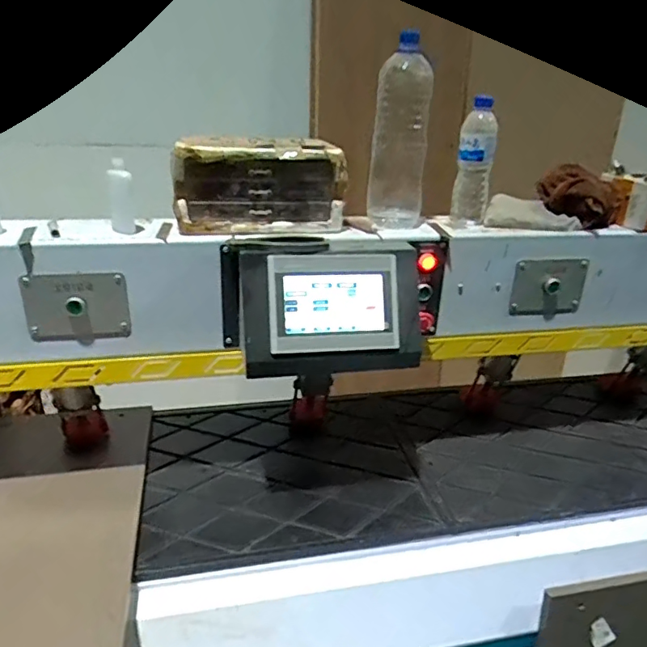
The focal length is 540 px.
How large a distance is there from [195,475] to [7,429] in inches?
15.97

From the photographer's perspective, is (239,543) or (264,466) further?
(264,466)

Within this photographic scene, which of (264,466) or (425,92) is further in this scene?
(264,466)

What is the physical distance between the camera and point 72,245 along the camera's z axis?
80.8cm

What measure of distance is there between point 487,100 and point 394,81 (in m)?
0.166

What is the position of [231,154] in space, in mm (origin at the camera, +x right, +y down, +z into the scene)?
(-139, -255, 816)

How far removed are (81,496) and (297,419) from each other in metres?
0.453

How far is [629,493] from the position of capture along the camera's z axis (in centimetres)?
105.5

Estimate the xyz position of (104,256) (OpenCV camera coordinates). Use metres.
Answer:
(-0.336, -0.103, 0.829)

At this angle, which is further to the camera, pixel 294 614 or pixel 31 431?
pixel 31 431

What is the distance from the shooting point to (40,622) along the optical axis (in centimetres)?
73.7

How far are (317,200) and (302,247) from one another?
108mm

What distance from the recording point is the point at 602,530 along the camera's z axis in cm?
100.3

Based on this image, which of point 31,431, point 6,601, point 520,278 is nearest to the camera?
point 6,601

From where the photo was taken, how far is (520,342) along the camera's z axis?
41.10 inches

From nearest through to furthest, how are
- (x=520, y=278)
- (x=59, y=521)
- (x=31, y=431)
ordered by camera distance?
(x=59, y=521) < (x=520, y=278) < (x=31, y=431)

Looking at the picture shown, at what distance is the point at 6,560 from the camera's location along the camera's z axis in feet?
2.575

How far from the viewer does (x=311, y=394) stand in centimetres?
110.6

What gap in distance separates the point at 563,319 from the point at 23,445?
1.120 metres

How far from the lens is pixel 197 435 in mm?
1145

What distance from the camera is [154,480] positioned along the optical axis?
1013 millimetres

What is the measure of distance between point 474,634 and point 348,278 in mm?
635

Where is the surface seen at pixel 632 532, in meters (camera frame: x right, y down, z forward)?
(0.579, 0.393, 1.012)
